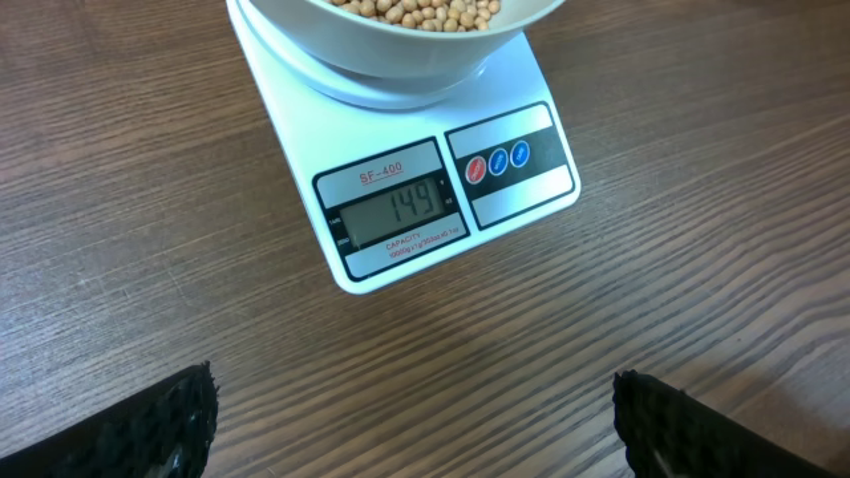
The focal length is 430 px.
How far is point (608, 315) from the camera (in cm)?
26.0
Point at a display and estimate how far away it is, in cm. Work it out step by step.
Pixel: (408, 205)
Endpoints: (347, 229), (438, 192)
Apparent size = √((438 - 347)² + (229 - 192)²) = 98 px
Real size ≈ 5.0 cm
Depth = focal length · real size / apparent size = 430 · 5.0 / 98 = 21.9 cm
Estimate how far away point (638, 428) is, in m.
0.092
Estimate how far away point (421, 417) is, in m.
0.222
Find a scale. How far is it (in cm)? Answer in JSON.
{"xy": [432, 163], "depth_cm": 22.3}
